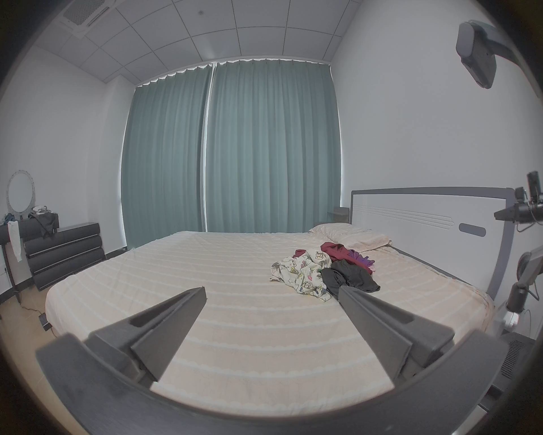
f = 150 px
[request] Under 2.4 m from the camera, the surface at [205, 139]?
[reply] yep
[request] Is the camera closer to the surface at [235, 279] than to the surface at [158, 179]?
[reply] yep
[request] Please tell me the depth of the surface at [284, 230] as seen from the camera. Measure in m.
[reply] 1.87
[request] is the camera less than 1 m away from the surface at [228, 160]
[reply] nope
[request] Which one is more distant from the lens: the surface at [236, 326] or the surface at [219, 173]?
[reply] surface at [219, 173]
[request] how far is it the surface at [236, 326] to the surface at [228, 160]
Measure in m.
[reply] 1.77
